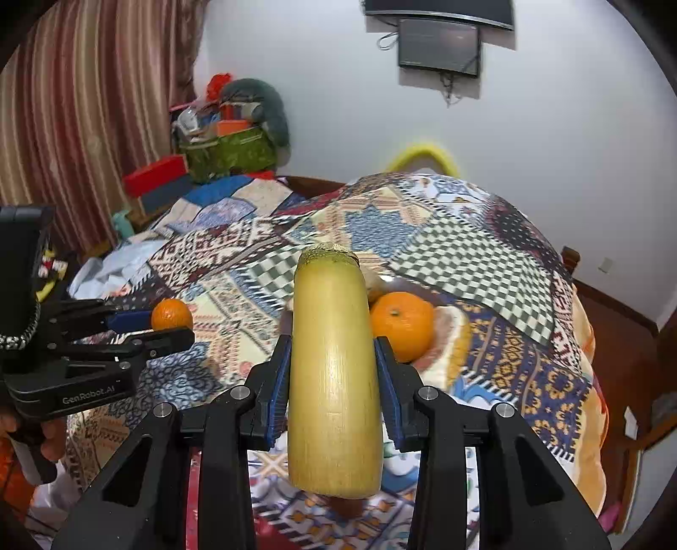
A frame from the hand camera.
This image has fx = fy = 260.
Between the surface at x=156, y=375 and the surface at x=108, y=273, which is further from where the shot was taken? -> Checking the surface at x=108, y=273 against the surface at x=156, y=375, the farther from the camera turns out to be the surface at x=108, y=273.
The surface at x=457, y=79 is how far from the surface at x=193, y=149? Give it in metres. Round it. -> The surface at x=193, y=149 and the surface at x=457, y=79 sit about 1.54 metres from each other.
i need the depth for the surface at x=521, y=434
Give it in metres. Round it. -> Seen from the camera, the surface at x=521, y=434 lies at a depth of 0.05 metres.
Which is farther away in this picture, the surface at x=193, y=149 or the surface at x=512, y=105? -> Between the surface at x=193, y=149 and the surface at x=512, y=105, the more distant from the lens is the surface at x=193, y=149.
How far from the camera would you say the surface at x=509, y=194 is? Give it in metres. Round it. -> In this image, the depth of the surface at x=509, y=194 is roughly 1.07 metres.
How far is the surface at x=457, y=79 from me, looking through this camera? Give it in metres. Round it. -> The surface at x=457, y=79 appears at a camera distance of 0.85 metres.
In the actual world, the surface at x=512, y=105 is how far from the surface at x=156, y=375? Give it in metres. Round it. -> The straight-line distance between the surface at x=512, y=105 and the surface at x=156, y=375 is 1.48 metres.
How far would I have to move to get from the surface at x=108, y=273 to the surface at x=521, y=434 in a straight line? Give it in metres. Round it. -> The surface at x=108, y=273 and the surface at x=521, y=434 sit about 0.89 metres from each other.
